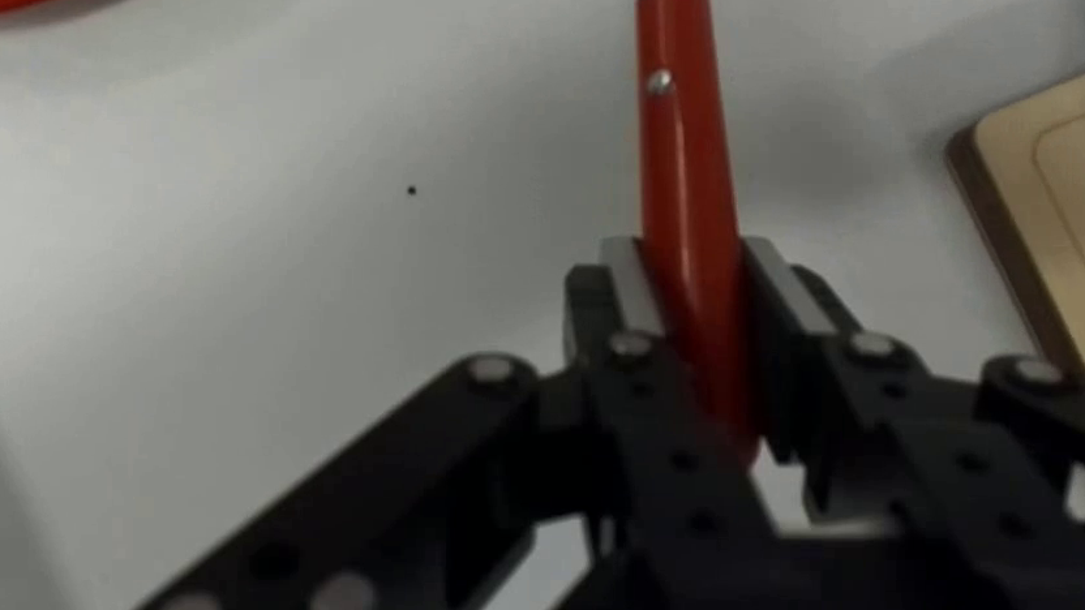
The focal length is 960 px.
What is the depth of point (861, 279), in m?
0.206
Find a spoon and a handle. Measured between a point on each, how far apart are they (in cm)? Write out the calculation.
Spoon: pixel (685, 159), depth ≈ 16.0 cm
Handle: pixel (691, 231), depth ≈ 15.5 cm
Difference across the image ≈ 1.2 cm
Depth difference = 16.0 - 15.5 = 0.5 cm
Straight-line distance = √(difference across the image² + depth difference²) = √(1.2² + 0.5²) = 1.3 cm
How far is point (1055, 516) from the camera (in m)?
0.090
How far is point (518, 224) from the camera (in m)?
0.224
